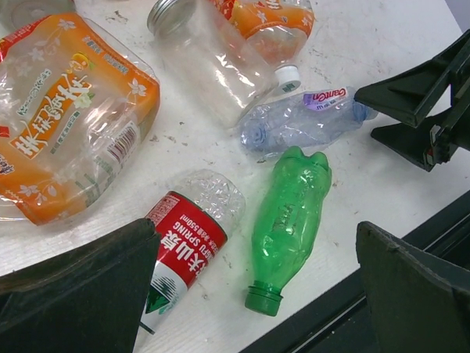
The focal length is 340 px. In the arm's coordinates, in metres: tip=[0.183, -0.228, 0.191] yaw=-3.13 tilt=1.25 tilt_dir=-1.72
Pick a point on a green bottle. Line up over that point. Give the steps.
Green bottle: pixel (289, 210)
Spot straight below the gripper: (190, 257)
Gap right in the image ≈ 0.091 m
Gap up in the image ≈ 0.049 m
Image right, in the arm's axes = (cos(yaw), sin(yaw)) = (cos(-3.13), sin(-3.13)) = (-1.000, -0.012)
Image up, in the arm's axes = (-sin(yaw), cos(yaw)) = (0.012, -1.000)
Move = gap right × image right + gap up × image up = 0.091 × (-1.000, -0.012) + 0.049 × (0.012, -1.000) = (-0.090, -0.050) m
Target = tip + move = (0.183, -0.228) + (-0.090, -0.050) = (0.093, -0.278) m
Length of the move = √((-0.090)² + (-0.050)²) = 0.103 m
Already lined up (within 0.02 m)? 0.103 ≥ 0.02, so no
